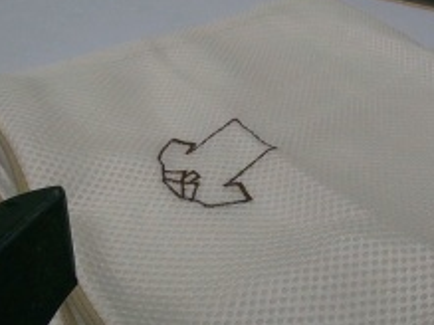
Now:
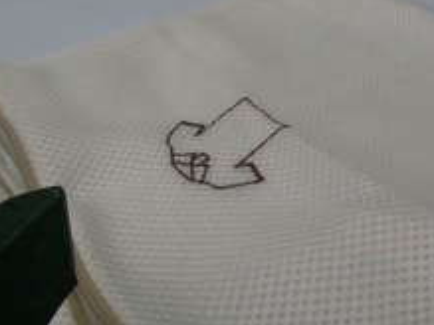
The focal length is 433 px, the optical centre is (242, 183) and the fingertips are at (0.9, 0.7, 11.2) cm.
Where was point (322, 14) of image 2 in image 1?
[309, 40]
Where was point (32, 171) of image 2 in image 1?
[26, 183]
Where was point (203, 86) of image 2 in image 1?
[194, 105]
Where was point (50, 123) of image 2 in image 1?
[44, 136]
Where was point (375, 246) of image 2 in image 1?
[357, 268]
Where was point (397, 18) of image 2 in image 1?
[380, 48]
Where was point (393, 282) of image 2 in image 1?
[373, 302]
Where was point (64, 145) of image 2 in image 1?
[58, 159]
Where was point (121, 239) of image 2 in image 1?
[113, 253]
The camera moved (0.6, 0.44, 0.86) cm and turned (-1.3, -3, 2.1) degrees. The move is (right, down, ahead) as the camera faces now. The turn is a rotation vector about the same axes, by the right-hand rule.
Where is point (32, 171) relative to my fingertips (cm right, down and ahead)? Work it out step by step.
Same point in image 1: (26, 183)
Lens distortion: small
Without the rotation = (26, 183) rotated by (1.3, 3, -2.1) degrees = (54, 181)
Disparity in x = 54 - 32 = 22 px
Pixels from centre = 54 - 242 = -188 px
Depth = (focal length * move right - pixels from centre * move ahead) / disparity = (433 * 0.6 - (-188) * 0.86) / 22 = (259.8 - (-161.68)) / 22 = 421.48 / 22 = 19.2 cm
Right of the camera = (x - centre x) * depth / focal length = (32 - 242) * 19.2 / 433 = -9.3 cm
Down from the camera = (y - centre y) * depth / focal length = (171 - 183) * 19.2 / 433 = -0.5 cm
From the fingertips = (right, down, depth) - fingertips = (-9.3, -0.5, 19.2) - (0.9, 0.7, 11.2) = (-10.2, -1.2, 8.0) cm
Between the fingers? no
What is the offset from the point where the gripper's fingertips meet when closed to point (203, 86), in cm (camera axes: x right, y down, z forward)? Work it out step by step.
Same point in image 1: (194, 105)
Lens distortion: small
Without the rotation = (194, 105) rotated by (1.3, 3, -2.1) degrees = (214, 97)
Disparity in x = 214 - 203 = 11 px
Pixels from centre = 214 - 242 = -28 px
Depth = (focal length * move right - pixels from centre * move ahead) / disparity = (433 * 0.6 - (-28) * 0.86) / 11 = (259.8 - (-24.08)) / 11 = 283.88 / 11 = 25.8 cm
Right of the camera = (x - centre x) * depth / focal length = (203 - 242) * 25.8 / 433 = -2.3 cm
Down from the camera = (y - centre y) * depth / focal length = (86 - 183) * 25.8 / 433 = -5.8 cm
From the fingertips = (right, down, depth) - fingertips = (-2.3, -5.8, 25.8) - (0.9, 0.7, 11.2) = (-3.2, -6.5, 14.6) cm
Between the fingers? no
